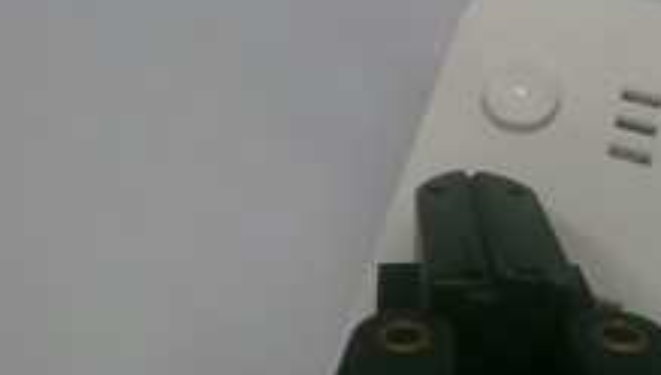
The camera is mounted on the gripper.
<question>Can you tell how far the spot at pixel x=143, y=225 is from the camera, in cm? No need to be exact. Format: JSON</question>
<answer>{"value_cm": 16}</answer>
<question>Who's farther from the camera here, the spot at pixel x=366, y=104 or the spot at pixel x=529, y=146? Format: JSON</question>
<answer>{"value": "spot at pixel x=366, y=104"}</answer>
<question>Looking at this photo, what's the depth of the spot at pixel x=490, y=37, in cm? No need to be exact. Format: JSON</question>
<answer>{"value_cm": 13}</answer>
